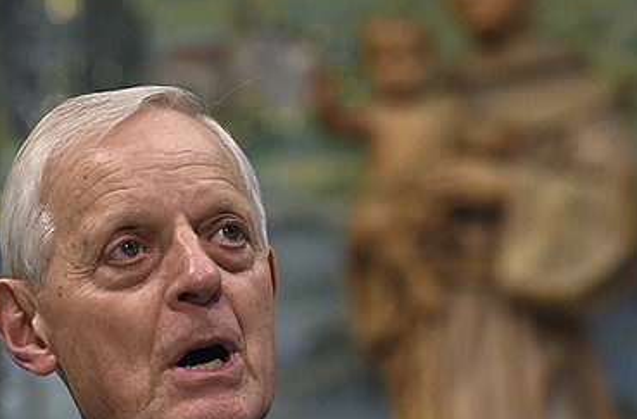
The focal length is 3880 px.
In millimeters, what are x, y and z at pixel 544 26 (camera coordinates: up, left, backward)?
(724, -895, -15375)

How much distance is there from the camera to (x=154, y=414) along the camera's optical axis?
4.74 m

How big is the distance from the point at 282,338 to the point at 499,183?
5.48 feet

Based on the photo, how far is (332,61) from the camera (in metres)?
15.4

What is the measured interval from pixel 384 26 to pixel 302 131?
1140 mm

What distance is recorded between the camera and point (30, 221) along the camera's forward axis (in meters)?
5.08

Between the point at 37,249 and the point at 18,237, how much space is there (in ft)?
0.28

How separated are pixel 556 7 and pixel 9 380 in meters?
2.65

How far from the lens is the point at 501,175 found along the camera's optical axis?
13.7 meters

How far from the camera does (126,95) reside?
504 centimetres

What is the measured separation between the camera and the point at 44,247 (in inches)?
198

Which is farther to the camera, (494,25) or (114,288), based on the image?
(494,25)

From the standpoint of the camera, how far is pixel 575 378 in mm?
13799

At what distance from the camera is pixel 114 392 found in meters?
4.82

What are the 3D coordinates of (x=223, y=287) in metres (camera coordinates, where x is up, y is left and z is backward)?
(-0.10, 0.12, -4.80)

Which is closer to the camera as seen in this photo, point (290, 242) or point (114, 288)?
point (114, 288)

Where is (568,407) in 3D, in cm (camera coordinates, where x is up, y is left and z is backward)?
(-70, -89, -1372)

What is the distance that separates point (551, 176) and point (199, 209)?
29.9 ft

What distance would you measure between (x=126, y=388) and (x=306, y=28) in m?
10.8

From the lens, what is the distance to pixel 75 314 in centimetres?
492
